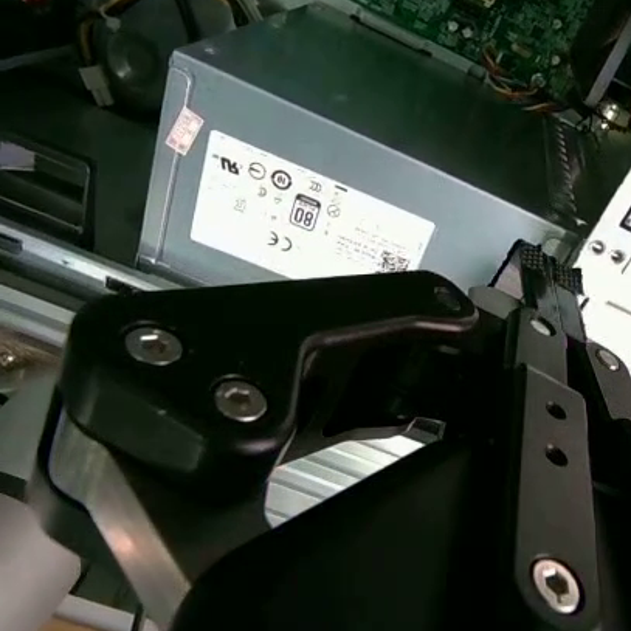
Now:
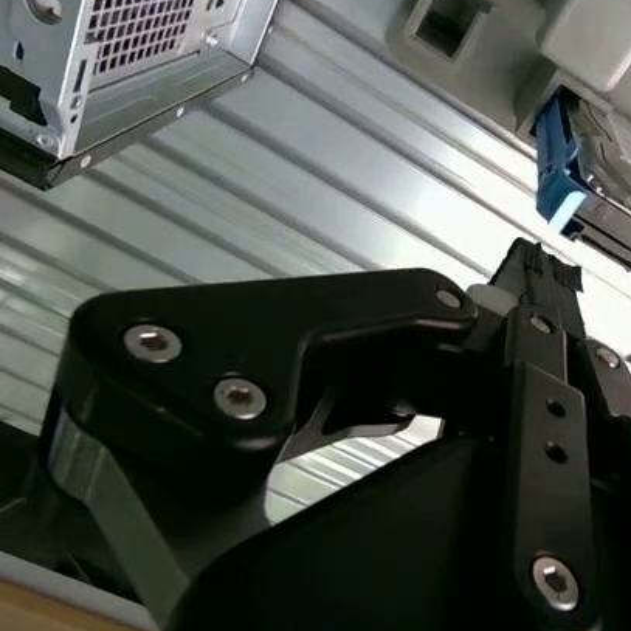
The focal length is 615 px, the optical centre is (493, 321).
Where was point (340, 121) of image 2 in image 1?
hidden
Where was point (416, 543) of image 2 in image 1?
on the gripper
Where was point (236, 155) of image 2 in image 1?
hidden
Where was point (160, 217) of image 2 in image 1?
hidden
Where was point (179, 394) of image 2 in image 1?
on the gripper
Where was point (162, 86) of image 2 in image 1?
hidden
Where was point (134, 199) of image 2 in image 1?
hidden
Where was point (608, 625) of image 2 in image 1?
on the gripper
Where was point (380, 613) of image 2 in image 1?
on the gripper
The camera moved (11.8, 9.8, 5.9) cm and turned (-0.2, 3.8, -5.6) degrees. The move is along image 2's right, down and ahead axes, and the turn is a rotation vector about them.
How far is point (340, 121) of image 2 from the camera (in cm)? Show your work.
In image 1: hidden, so can't triangulate
Depth ≈ 34.7 cm
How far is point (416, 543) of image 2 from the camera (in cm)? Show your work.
In image 1: it moves with the camera, so can't triangulate
Depth ≈ 7.0 cm
